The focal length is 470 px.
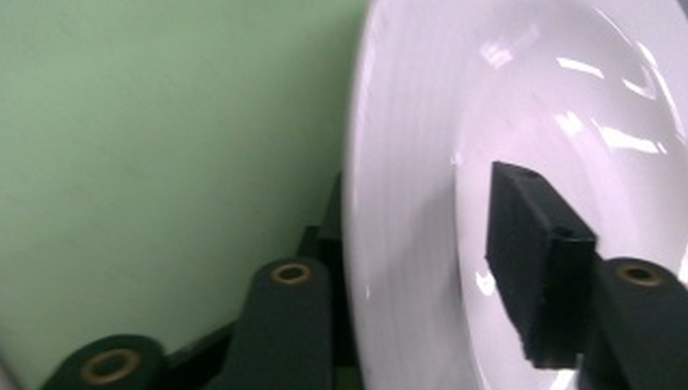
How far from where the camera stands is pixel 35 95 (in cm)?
8.0

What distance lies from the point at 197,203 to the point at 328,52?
0.164 feet

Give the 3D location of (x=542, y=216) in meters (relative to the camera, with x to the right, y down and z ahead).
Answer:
(0.033, 0.004, 0.075)

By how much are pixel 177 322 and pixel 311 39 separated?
0.069m

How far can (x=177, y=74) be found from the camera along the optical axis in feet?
0.306

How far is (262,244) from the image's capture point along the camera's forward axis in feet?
0.316

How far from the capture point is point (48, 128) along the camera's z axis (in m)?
0.080

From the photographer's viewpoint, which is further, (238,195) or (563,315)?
(238,195)

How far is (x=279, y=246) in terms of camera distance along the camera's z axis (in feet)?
0.321

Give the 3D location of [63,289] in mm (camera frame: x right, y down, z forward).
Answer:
(-43, 15, 77)

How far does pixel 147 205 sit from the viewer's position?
86mm

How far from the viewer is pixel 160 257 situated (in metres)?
0.085

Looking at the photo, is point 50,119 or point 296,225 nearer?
point 50,119

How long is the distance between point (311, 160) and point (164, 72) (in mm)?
34

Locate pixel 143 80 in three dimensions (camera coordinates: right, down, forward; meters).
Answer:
(-0.036, -0.021, 0.089)

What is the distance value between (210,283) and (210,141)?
0.027 m

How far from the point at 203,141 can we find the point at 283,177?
18 mm

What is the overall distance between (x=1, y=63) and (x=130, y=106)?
19mm

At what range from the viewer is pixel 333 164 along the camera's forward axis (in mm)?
110

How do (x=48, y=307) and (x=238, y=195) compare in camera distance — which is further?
(x=238, y=195)

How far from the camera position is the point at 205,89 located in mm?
96
